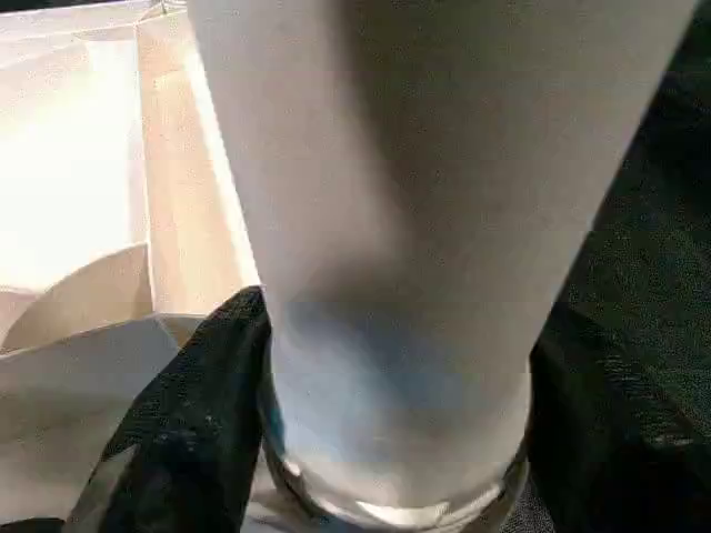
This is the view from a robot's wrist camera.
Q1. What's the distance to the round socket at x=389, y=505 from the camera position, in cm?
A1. 7.5 cm

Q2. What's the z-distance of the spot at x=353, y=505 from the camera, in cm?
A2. 7.6 cm

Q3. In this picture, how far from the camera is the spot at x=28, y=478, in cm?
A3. 13.8 cm

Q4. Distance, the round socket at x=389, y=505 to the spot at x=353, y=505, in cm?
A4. 0.6 cm

